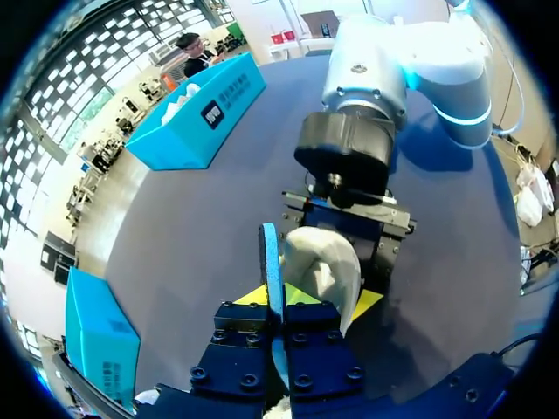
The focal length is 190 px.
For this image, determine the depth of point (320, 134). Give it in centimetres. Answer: 10.0
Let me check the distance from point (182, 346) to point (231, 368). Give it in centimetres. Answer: 26.5
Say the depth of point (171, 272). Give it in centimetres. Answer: 28.1
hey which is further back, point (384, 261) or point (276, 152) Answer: point (276, 152)
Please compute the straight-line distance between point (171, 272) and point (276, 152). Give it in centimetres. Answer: 29.2
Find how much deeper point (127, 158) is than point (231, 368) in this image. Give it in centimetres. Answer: 365.5
